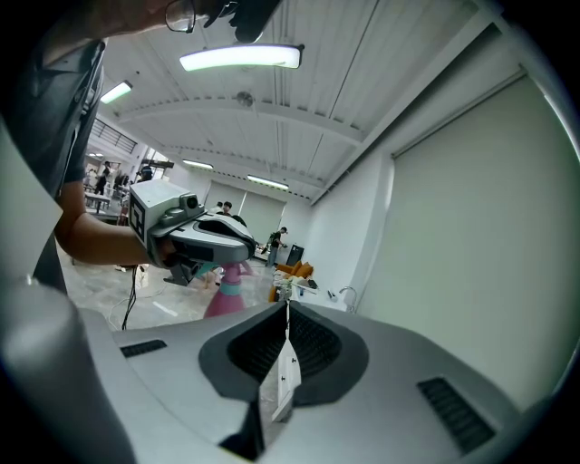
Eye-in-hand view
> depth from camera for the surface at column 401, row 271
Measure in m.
0.85
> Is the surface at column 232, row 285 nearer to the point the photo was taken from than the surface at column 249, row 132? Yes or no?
yes
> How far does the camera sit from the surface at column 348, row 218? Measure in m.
1.74
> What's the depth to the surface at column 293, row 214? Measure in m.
4.56
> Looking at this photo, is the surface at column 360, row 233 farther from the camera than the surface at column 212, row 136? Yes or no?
no
